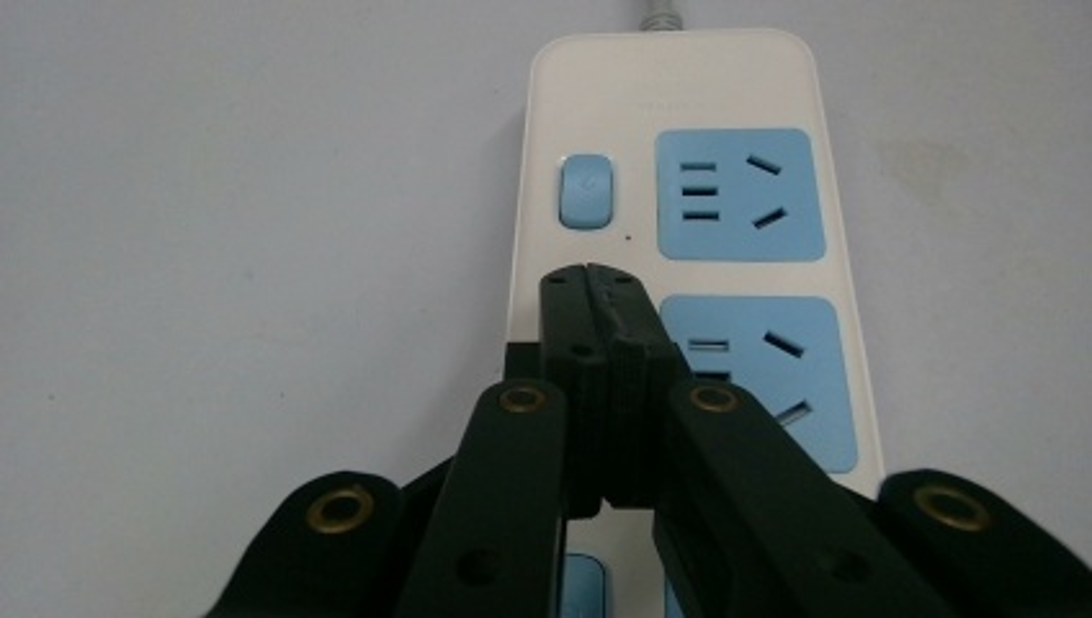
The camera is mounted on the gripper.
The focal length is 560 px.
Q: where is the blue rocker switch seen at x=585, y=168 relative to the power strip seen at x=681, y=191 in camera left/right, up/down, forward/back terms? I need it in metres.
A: left by 0.021, up by 0.006 and forward by 0.003
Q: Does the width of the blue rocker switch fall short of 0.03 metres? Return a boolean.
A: True
